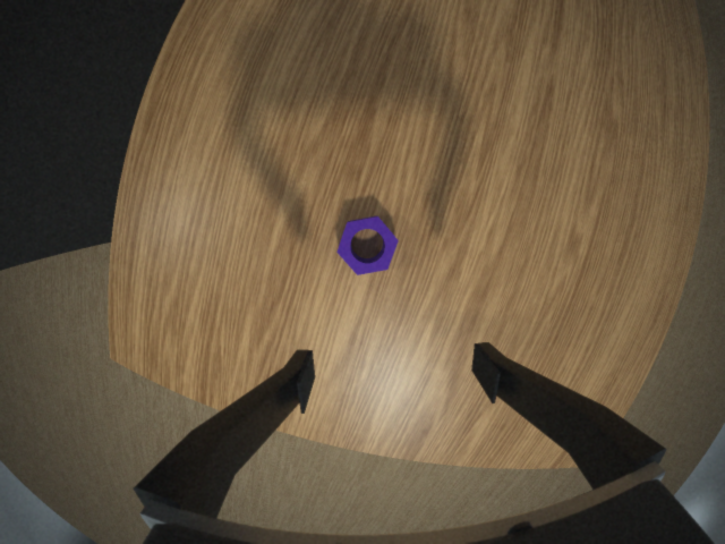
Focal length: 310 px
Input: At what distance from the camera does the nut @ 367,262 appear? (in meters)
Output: Depth: 0.188 meters.
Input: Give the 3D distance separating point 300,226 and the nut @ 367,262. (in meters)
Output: Looks like 0.050 meters.
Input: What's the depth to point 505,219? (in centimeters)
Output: Roughly 19.6 centimeters.
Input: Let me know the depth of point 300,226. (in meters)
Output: 0.196 meters from the camera.
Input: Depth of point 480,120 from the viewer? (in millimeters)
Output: It's roughly 181 millimeters from the lens.
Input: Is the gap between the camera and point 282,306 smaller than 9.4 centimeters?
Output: Nope.
